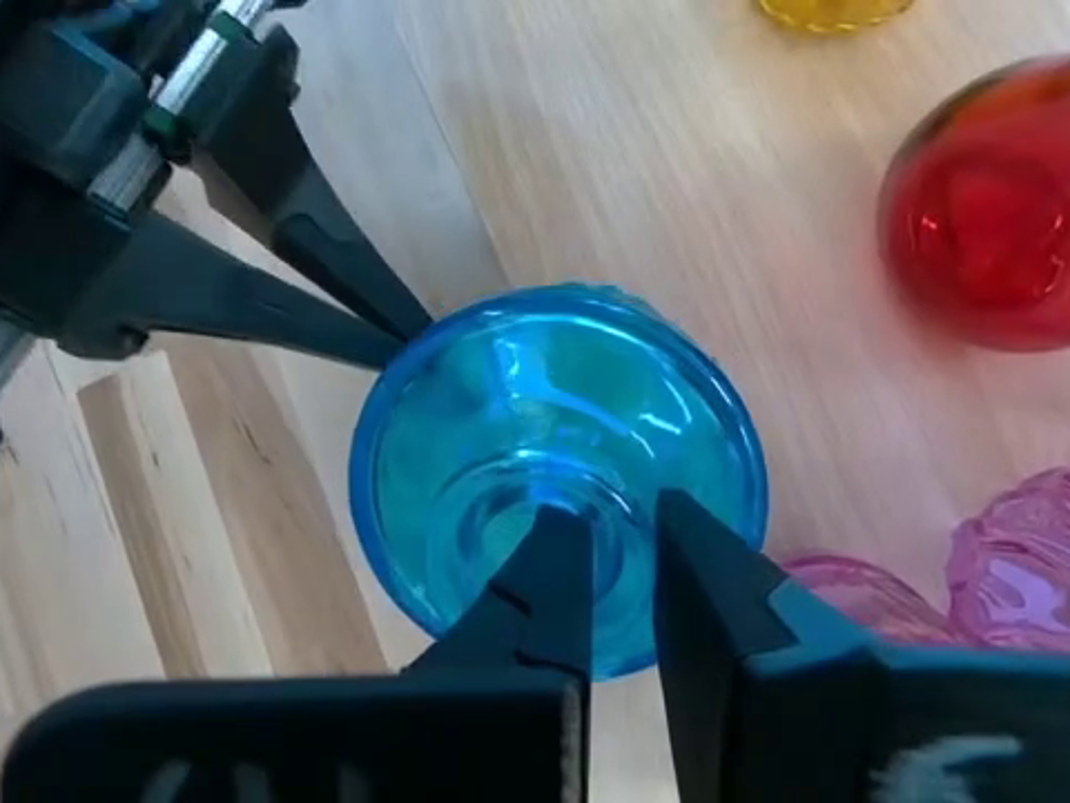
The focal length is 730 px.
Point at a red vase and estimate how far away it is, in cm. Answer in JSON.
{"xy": [1035, 201], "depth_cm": 14.5}
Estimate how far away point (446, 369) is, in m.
0.117
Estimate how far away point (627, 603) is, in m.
0.115
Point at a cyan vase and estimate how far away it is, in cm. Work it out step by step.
Pixel: (556, 467)
Edges: (419, 624), (684, 337)
Apparent size = √((684 - 419)² + (624 - 337)²) = 391 px
Real size ≈ 6.5 cm
Distance = focal length · real size / apparent size = 730 · 6.5 / 391 = 12.1 cm
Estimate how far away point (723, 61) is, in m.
0.215
